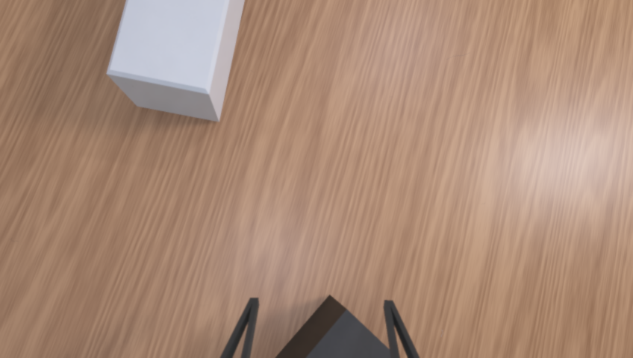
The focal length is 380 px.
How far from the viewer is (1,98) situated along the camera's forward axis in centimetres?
17.9

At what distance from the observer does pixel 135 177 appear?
182 millimetres

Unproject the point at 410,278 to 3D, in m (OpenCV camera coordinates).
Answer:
(0.047, 0.050, 0.194)

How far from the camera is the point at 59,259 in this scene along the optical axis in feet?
0.57

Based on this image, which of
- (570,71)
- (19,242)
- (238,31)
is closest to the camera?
(19,242)

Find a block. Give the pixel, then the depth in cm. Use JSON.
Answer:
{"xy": [176, 54], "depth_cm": 15.3}

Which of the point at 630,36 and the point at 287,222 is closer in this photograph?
the point at 287,222

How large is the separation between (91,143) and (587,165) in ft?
0.87

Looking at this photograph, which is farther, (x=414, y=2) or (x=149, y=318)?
(x=414, y=2)

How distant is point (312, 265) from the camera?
0.616ft

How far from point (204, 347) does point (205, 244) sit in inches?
1.85

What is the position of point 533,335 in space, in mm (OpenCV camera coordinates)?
(112, 81, 198)

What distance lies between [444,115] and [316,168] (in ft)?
0.25

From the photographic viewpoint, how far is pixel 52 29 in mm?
187

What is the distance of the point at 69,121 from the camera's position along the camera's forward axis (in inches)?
7.16

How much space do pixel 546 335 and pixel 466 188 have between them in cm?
8.7

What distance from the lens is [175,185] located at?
184 mm

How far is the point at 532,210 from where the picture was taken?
0.21m
